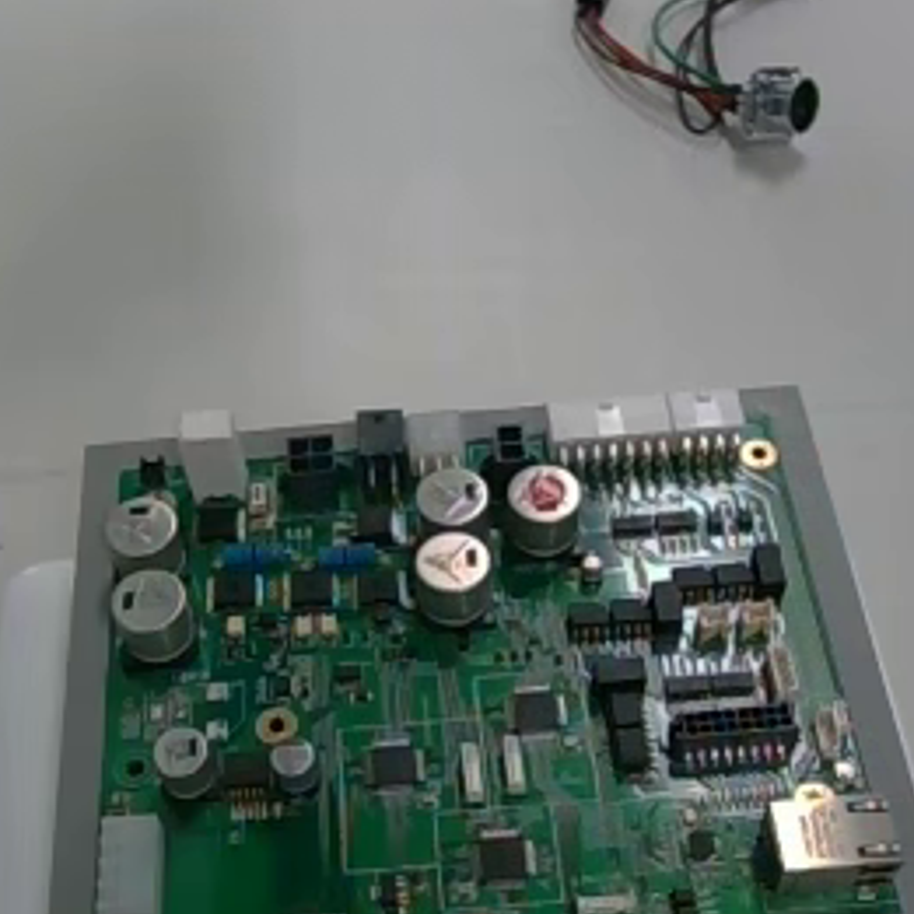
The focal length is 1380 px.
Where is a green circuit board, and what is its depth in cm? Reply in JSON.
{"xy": [590, 744], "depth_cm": 31.2}
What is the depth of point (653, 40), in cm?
70.1
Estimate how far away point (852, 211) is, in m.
0.62
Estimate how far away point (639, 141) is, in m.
0.66
